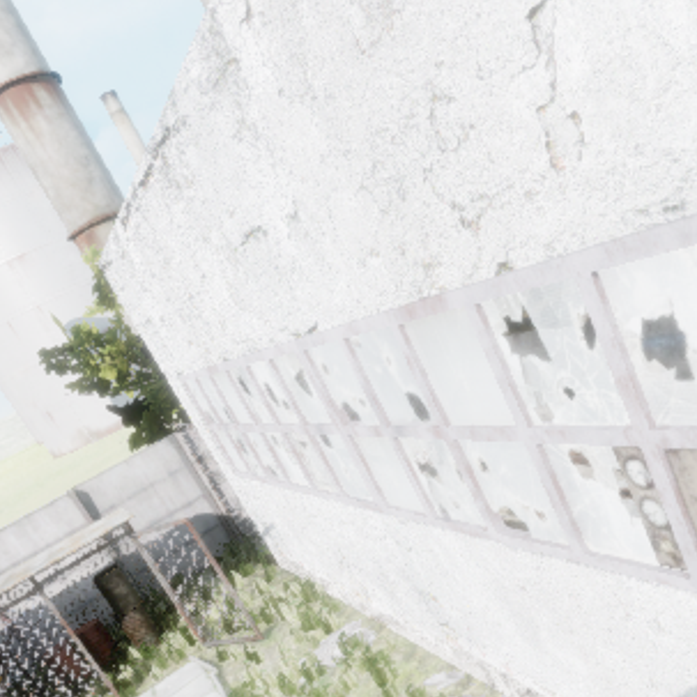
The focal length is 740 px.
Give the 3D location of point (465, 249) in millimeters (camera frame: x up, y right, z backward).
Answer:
(646, 838, -5240)

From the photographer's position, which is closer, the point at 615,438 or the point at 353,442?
the point at 615,438

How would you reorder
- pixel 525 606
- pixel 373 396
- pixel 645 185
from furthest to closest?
pixel 373 396 > pixel 525 606 > pixel 645 185

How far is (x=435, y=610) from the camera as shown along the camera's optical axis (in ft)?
31.3

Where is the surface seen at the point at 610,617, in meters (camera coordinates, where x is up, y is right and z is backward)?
(-2.27, 2.22, -5.70)

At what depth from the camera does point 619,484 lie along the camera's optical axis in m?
7.91

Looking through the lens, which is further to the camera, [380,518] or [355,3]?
[380,518]

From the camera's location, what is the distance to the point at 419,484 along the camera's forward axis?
26.6ft

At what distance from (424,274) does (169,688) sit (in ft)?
39.1

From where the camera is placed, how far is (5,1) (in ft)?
214

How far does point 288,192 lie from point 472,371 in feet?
31.9

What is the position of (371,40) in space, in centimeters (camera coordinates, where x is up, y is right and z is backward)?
(189, 20, -516)

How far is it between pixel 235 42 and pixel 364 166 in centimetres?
176

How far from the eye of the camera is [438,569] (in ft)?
28.5

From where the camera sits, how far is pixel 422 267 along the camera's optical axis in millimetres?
5853

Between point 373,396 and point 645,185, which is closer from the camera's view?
point 645,185

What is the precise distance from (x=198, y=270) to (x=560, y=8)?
7990mm

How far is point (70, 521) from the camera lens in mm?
19801

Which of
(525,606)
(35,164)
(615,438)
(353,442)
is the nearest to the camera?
(615,438)

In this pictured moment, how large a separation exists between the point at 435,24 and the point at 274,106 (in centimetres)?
246

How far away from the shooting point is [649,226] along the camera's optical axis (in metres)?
3.74

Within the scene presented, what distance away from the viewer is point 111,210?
2577 inches

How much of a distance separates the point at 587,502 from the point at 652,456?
3617 mm
